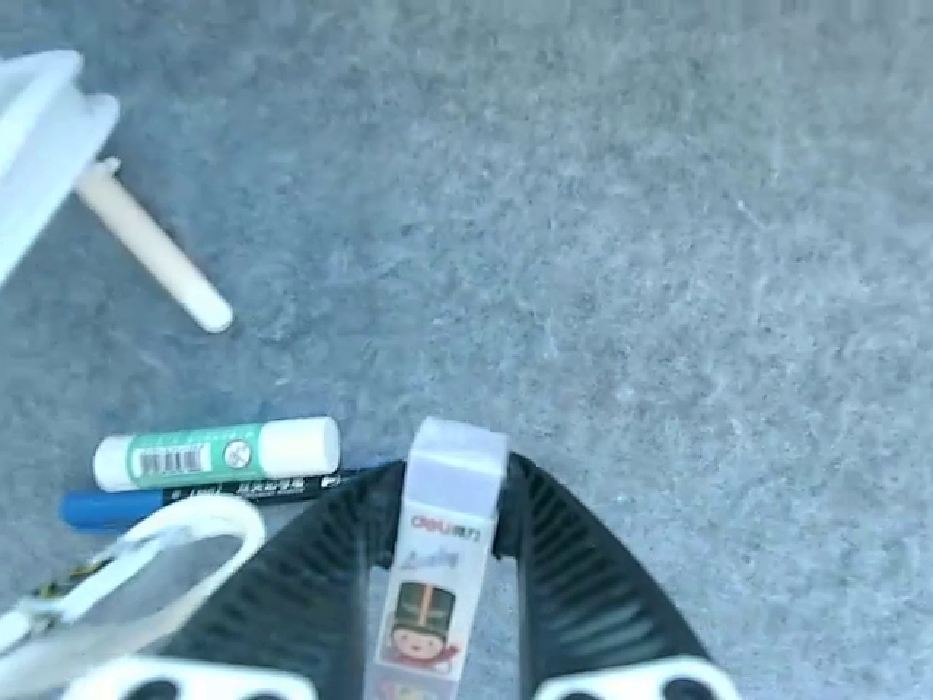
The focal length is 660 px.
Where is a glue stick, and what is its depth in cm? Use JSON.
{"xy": [216, 454], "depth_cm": 22.2}
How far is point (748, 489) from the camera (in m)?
0.227
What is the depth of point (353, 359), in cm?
23.1
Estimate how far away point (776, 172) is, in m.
0.210
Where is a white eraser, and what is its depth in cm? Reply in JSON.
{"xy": [439, 547], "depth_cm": 12.1}
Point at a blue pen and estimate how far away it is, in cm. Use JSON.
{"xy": [114, 509], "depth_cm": 23.4}
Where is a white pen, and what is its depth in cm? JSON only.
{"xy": [153, 245], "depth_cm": 21.7}
